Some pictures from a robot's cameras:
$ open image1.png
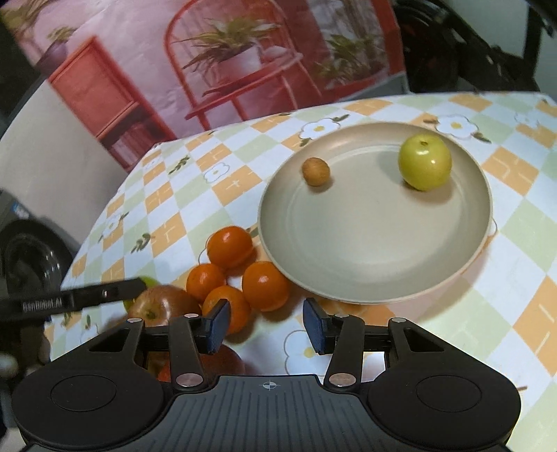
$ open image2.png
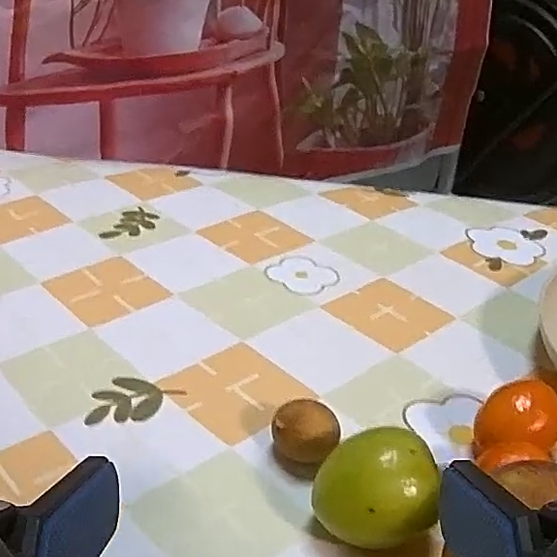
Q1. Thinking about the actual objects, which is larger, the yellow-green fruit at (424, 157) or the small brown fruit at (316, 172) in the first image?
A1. The yellow-green fruit.

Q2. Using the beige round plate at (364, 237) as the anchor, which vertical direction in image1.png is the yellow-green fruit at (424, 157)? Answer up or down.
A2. Up.

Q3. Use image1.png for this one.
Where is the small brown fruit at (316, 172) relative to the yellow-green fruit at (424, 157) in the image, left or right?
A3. Left.

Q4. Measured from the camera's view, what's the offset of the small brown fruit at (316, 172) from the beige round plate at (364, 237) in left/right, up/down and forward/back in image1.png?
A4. 3.1 cm left, then 6.2 cm up, then 3.8 cm forward.

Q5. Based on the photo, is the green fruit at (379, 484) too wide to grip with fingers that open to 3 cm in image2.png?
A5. Yes.

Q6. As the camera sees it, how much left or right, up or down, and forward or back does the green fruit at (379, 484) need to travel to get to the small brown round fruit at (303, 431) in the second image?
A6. 2.5 cm left, then 1.1 cm up, then 4.6 cm forward.

